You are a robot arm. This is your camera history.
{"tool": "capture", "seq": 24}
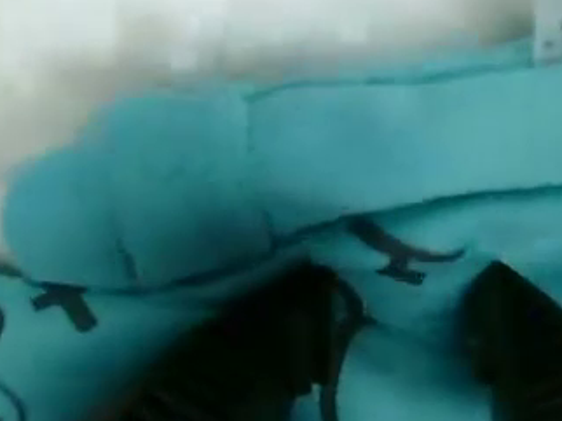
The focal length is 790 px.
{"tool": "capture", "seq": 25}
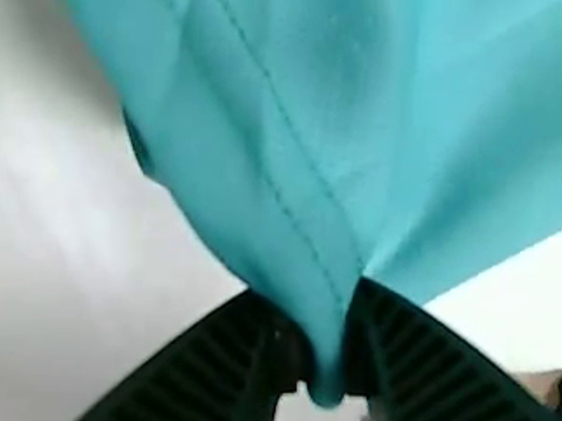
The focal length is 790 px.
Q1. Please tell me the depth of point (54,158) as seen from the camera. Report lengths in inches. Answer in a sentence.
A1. Measured from the camera, point (54,158) is 7.0 inches away.

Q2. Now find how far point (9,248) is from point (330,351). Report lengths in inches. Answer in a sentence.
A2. In the real scene, point (330,351) and point (9,248) are separated by 4.0 inches, point to point.

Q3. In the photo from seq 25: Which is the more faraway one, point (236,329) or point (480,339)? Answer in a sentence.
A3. Ranking point (236,329) and point (480,339) by depth, the farther comes out as point (480,339).

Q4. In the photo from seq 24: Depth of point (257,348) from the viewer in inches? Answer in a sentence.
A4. The depth at point (257,348) is 4.4 inches.

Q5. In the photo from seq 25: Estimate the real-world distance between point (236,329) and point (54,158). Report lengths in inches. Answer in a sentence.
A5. Between point (236,329) and point (54,158), the distance is 3.2 inches.

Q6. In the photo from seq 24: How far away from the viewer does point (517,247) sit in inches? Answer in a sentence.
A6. Point (517,247) has a depth from the camera of 4.7 inches.

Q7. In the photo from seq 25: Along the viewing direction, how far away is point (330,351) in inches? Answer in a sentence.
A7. From the lens, point (330,351) is about 4.8 inches away.

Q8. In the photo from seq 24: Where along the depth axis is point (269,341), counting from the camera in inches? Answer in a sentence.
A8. The camera's distance to point (269,341) comes out to 4.5 inches.

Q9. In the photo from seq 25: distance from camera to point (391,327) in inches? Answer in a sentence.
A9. The camera is separated from point (391,327) by 4.5 inches.

